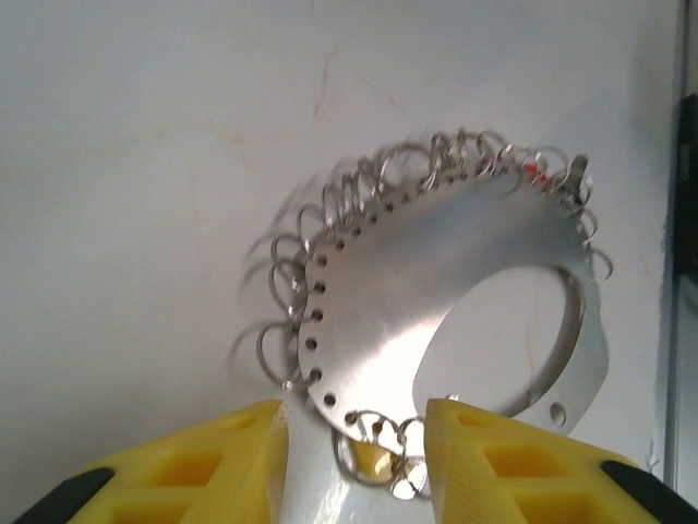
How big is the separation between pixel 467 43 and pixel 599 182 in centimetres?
11.7

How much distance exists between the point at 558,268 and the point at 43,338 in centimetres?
21.3

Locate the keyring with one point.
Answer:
[435,272]

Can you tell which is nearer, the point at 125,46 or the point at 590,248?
the point at 125,46

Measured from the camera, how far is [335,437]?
13.7 centimetres

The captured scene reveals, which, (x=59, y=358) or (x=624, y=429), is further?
(x=624, y=429)

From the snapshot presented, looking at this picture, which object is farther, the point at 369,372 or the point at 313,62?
the point at 313,62

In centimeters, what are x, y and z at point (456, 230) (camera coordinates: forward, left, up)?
(19.2, -4.8, 1.4)

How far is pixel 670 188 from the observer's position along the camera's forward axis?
0.995ft

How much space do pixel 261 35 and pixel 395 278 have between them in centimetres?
11.6

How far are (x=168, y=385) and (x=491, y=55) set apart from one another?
0.815ft

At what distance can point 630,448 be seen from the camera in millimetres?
196

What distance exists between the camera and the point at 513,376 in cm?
17.8

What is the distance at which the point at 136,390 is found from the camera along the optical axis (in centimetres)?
11.7

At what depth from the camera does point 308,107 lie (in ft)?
0.58

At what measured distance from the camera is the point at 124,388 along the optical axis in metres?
0.12

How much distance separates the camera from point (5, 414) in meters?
0.10

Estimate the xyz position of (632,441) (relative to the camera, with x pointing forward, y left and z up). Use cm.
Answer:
(19.7, -13.1, -8.4)
